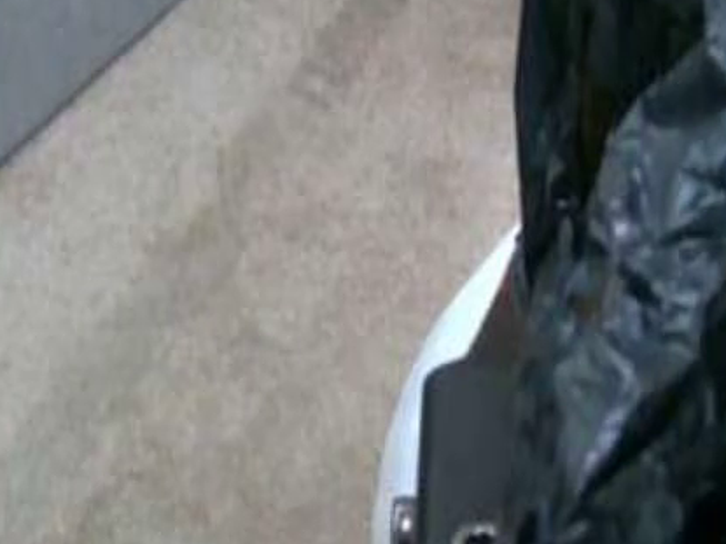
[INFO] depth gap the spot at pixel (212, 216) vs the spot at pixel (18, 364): 9.8 cm.
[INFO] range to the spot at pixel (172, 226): 65.2 cm.
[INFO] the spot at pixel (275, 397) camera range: 56.6 cm.
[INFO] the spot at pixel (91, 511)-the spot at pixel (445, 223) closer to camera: The spot at pixel (91, 511).
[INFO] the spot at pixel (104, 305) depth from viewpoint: 60.2 cm.
